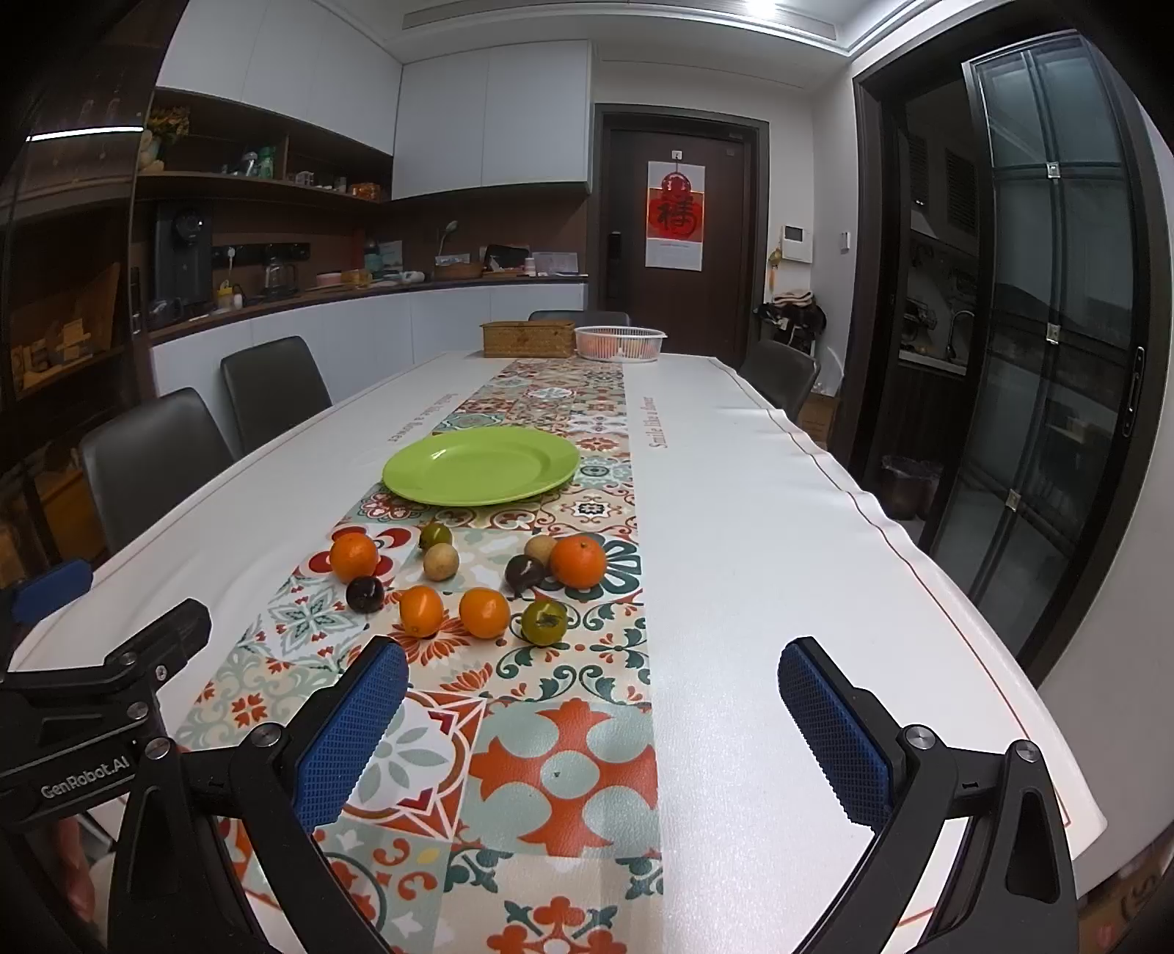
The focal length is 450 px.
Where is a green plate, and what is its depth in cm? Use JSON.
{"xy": [478, 465], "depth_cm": 51.1}
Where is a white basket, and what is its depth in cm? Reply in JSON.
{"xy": [601, 343], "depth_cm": 115.4}
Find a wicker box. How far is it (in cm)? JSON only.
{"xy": [507, 339], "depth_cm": 120.1}
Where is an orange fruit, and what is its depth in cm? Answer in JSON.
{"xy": [483, 607], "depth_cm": 26.5}
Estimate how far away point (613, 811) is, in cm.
17.4
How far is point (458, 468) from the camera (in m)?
0.499
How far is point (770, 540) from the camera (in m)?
0.390
